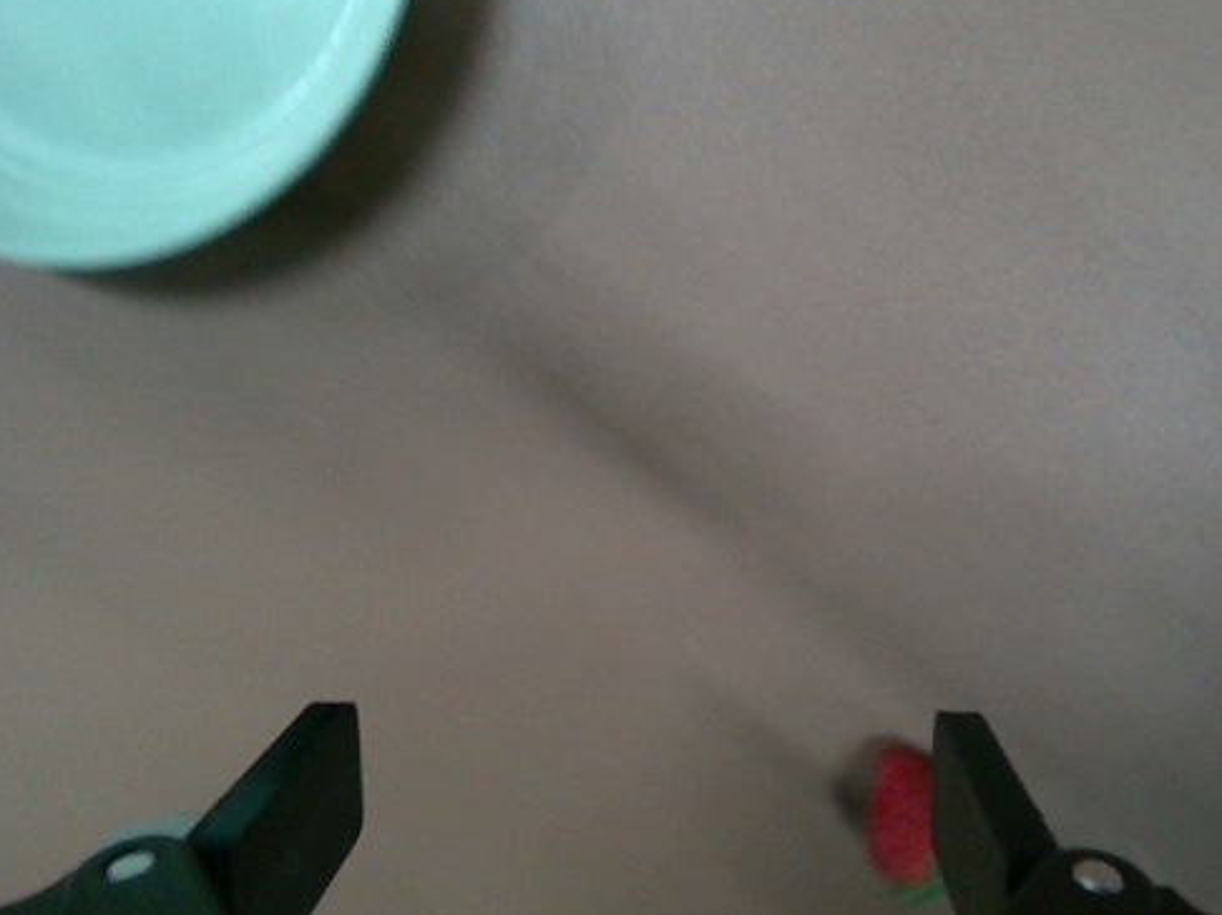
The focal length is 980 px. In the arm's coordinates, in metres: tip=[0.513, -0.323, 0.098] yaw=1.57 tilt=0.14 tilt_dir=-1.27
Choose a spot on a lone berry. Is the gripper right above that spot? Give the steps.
Lone berry: at (896, 815)
Spot straight below the gripper: (720, 582)
Gap right in the image ~ 0.046 m
Gap up in the image ~ -0.062 m
Image right, in the arm's axes = (cos(yaw), sin(yaw)) = (cos(1.57), sin(1.57)) = (0.001, 1.000)
Image up, in the arm's axes = (-sin(yaw), cos(yaw)) = (-1.000, 0.001)
Move = gap right * image right + gap up * image up = 0.046 * (0.001, 1.000) + (-0.062) * (-1.000, 0.001) = (0.062, 0.046) m
Target = tip + move = (0.513, -0.323) + (0.062, 0.046) = (0.575, -0.277) m
Distance to move = sqrt(0.062**2 + 0.046**2) = 0.077 m
Lined up (within 0.02 m)? 0.077 >= 0.02, so no
